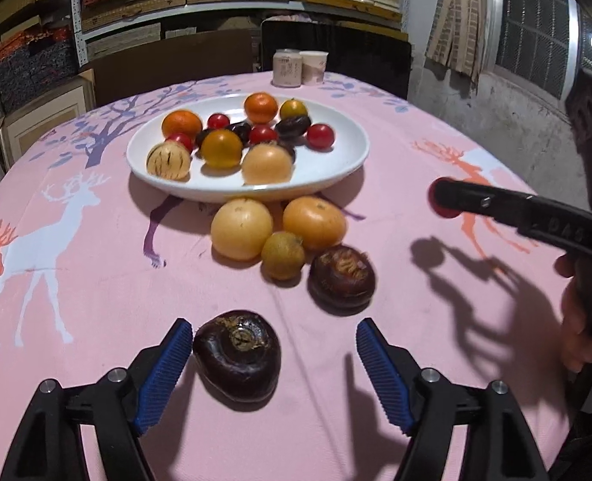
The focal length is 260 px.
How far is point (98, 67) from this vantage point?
80.5 centimetres

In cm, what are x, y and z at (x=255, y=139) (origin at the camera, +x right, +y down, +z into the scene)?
(-4.0, -10.4, 25.5)

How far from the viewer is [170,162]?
199mm

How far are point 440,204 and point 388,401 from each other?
5.10 inches

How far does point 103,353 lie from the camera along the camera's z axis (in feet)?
0.37

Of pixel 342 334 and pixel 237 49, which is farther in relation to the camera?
pixel 237 49

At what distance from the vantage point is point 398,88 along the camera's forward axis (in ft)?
4.84

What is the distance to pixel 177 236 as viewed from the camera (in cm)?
18.8

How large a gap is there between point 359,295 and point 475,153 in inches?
15.58

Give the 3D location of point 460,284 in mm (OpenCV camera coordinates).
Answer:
(130, 32, 176)

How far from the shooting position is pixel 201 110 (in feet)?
1.05

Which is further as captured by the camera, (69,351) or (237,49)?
(237,49)

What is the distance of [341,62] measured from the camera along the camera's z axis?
48.75 inches

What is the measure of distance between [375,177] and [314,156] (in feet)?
0.23

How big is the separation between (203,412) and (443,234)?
9.07 inches

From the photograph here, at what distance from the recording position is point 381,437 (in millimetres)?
101

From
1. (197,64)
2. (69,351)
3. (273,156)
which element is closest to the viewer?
(69,351)

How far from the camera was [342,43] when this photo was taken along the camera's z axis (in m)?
1.16

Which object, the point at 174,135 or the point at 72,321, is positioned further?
the point at 174,135

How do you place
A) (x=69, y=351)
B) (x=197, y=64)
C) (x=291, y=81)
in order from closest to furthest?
(x=69, y=351), (x=291, y=81), (x=197, y=64)

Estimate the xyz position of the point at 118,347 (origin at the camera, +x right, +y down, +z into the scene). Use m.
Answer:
(-0.103, 0.062, 0.120)

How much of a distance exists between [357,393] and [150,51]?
1.47m

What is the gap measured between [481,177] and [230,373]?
39.8 centimetres
